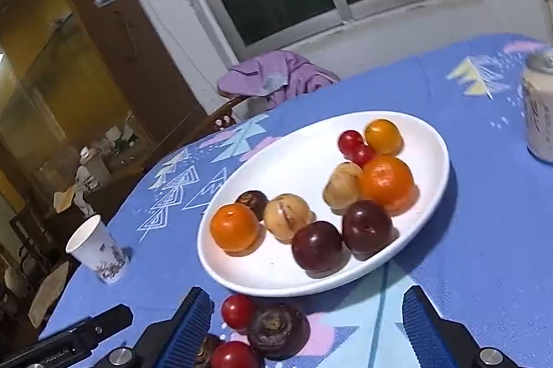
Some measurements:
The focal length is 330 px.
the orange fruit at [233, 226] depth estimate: 12 inches
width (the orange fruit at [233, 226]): 2 inches
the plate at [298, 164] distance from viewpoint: 16 inches
